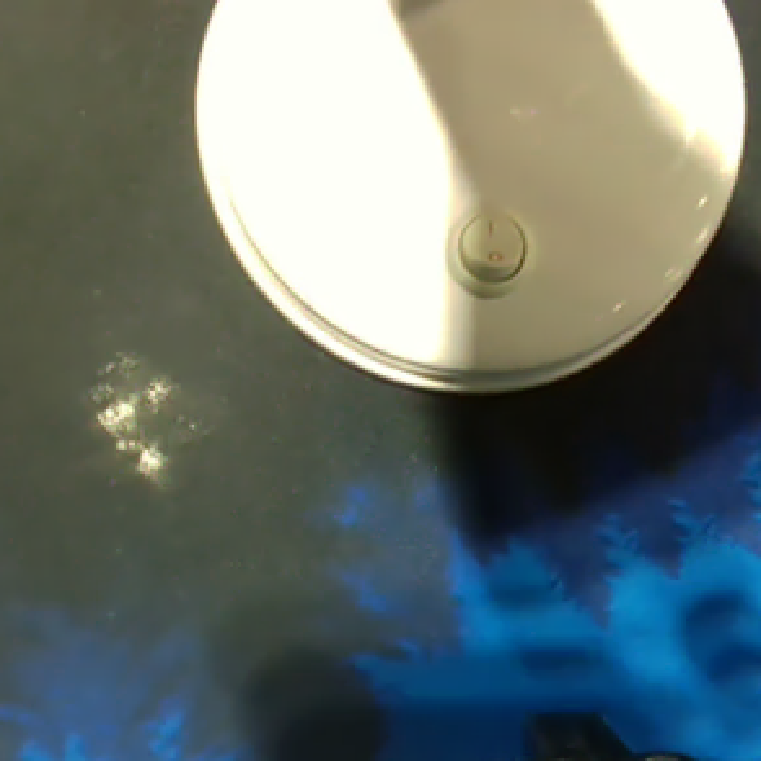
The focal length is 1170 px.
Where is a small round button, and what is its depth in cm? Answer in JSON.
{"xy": [490, 236], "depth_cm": 28.8}
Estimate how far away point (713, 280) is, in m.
0.33
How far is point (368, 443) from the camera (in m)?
0.31
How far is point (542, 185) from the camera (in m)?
0.29
